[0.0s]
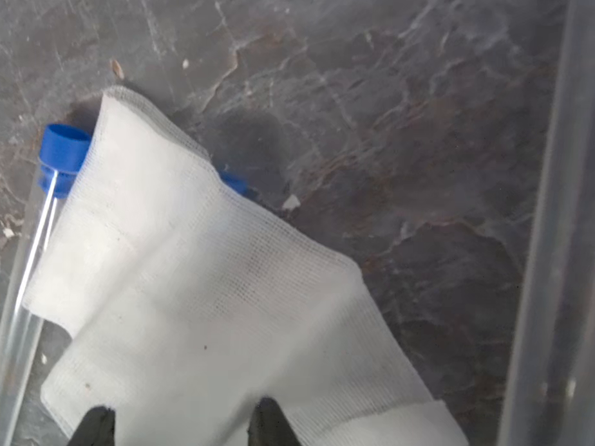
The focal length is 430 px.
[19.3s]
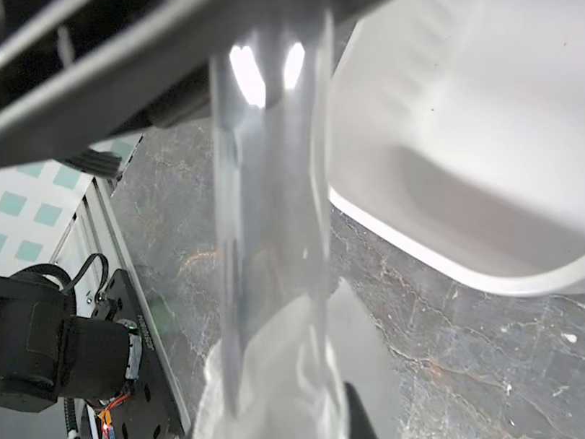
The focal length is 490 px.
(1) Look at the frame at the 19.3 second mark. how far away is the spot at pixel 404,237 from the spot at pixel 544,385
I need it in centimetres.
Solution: Approx. 8.6 cm.
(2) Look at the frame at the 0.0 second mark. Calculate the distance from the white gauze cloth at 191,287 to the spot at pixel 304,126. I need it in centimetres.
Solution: Approx. 5.0 cm.
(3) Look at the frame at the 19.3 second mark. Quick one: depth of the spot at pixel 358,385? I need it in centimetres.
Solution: Approx. 29.1 cm.
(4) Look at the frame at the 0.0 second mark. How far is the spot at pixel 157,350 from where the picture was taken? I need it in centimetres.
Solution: Approx. 11.5 cm.
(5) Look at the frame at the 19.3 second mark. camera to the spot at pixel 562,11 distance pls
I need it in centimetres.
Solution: Approx. 25.4 cm.
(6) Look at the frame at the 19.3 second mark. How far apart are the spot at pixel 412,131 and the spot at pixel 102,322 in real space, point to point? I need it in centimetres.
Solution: Approx. 31.4 cm.
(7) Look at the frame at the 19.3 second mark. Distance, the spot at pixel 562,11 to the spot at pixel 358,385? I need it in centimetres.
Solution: Approx. 22.1 cm.
